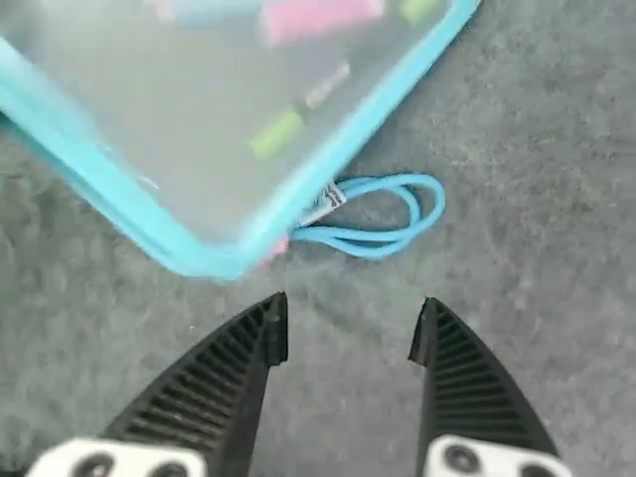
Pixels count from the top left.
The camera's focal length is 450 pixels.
Not the pixel distance, the real one: how far is the spot at (546, 296) from the spot at (616, 357)? Report lengths in metres. Looks like 0.063 metres.
Can you tell how far the spot at (563, 354) is from the camera? Report lengths in metres. Looks like 0.277 metres.
How much more distant than the spot at (281, 227) is the spot at (616, 357)? Report lengths in metres. The spot at (616, 357) is farther by 0.094 metres.
How much extra depth does the spot at (153, 204) have over the spot at (173, 453)? Report lengths in metres. Around 0.090 metres, I think.
How far away does the spot at (610, 450) sit from the point where this was shot? Report lengths in metres. Roughly 0.290 metres.
what is distance of the spot at (546, 296) to the camera
Report lengths in metres. It's roughly 0.271 metres from the lens.
How far would I have to move to get from the spot at (173, 453) to the spot at (281, 227) in a straight line? Report lengths in metres. Close to 0.119 metres.
Not the pixel distance, the real one: how far is the spot at (563, 354) from the spot at (610, 450)? Report lengths in metres. That's roughly 0.077 metres.
